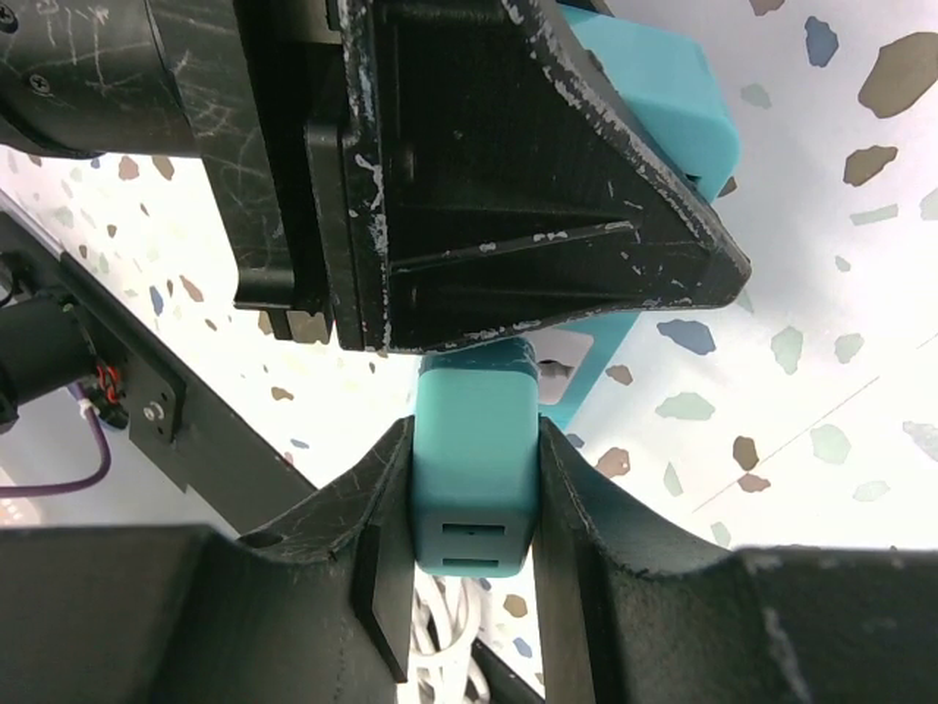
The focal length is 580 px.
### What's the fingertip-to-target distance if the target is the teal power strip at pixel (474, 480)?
Around 3.8 centimeters to the teal power strip at pixel (474, 480).

